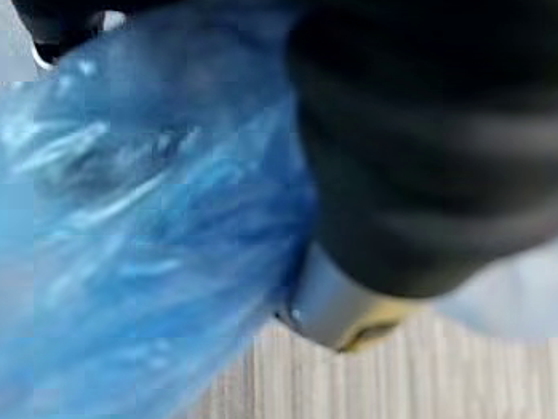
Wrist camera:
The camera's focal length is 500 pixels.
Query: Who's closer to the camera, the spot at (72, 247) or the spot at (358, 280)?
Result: the spot at (358, 280)
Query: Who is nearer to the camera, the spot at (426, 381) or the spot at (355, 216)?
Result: the spot at (355, 216)
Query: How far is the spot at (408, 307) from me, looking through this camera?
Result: 3.5 inches
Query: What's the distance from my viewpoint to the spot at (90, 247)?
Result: 4.6 inches
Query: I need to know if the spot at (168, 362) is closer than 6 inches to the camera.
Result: yep
